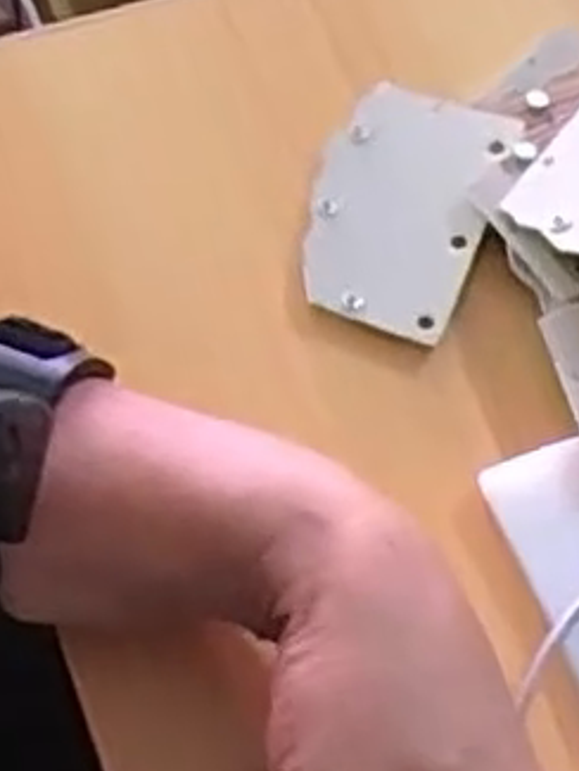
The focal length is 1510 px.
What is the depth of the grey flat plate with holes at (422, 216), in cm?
47.4
